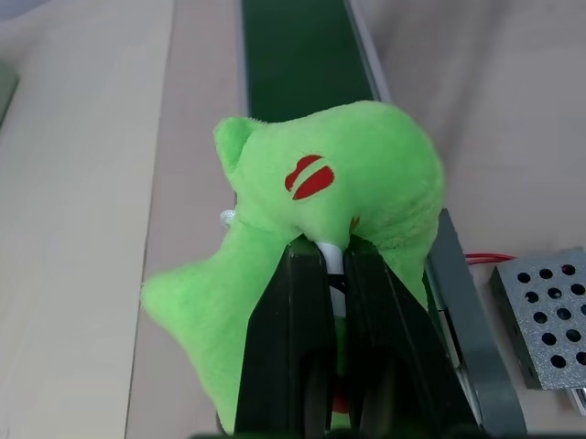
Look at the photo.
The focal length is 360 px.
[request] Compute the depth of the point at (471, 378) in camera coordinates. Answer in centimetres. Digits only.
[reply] 13.1
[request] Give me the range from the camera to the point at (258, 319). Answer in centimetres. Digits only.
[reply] 6.8
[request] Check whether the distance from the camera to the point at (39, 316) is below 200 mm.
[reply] Nope
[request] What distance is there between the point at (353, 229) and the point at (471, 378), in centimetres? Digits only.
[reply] 8.5
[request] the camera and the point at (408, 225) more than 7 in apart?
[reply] Nope
